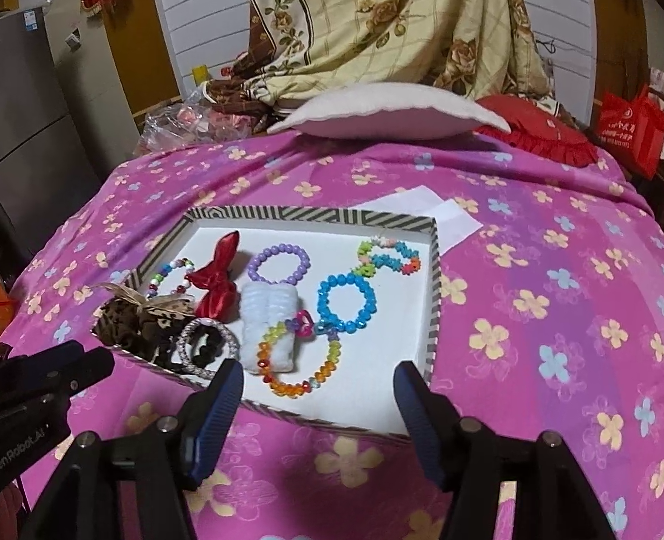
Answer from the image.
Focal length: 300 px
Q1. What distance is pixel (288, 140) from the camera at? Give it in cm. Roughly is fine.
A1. 59cm

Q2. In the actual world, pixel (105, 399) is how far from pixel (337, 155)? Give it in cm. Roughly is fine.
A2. 54cm

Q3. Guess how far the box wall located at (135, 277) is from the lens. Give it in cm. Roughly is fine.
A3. 30cm

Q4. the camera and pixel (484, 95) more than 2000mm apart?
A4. no

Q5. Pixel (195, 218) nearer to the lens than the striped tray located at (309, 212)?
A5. no

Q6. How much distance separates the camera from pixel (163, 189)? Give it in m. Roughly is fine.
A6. 0.57m

